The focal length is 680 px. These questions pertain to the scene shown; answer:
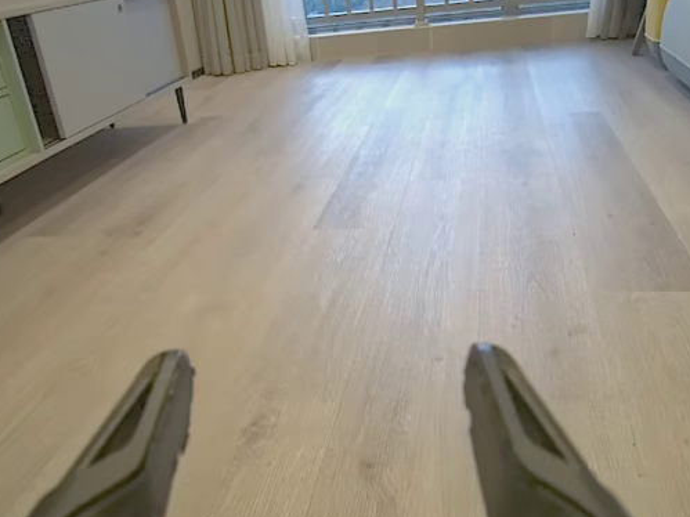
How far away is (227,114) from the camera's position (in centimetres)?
272.7

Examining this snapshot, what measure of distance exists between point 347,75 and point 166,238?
6.223ft

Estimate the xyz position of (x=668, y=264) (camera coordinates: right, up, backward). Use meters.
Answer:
(0.563, -0.013, -1.224)

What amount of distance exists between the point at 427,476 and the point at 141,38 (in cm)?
191.2

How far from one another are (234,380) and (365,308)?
274 millimetres

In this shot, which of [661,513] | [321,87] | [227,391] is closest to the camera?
[661,513]

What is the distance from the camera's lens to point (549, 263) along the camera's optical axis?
128.6 centimetres

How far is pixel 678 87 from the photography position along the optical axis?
7.643 ft

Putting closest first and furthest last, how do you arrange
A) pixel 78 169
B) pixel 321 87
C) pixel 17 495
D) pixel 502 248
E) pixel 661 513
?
pixel 661 513 < pixel 17 495 < pixel 502 248 < pixel 78 169 < pixel 321 87

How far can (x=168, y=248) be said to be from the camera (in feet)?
5.06

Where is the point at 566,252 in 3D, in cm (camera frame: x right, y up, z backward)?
(41.4, 0.9, -131.2)

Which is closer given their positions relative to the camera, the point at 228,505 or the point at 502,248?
the point at 228,505

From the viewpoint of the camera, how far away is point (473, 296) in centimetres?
119.6

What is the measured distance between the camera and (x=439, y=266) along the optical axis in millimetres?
1324

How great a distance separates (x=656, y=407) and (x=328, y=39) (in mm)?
3166

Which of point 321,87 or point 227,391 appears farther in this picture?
point 321,87

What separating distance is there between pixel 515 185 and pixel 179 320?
2.879ft

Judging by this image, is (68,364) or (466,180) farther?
(466,180)

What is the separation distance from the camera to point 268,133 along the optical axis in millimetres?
2398

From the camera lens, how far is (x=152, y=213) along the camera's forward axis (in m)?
1.75

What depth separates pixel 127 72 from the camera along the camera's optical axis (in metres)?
2.18

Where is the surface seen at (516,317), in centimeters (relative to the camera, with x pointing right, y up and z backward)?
(27.4, -9.6, -111.9)

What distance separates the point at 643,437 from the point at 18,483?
2.554ft
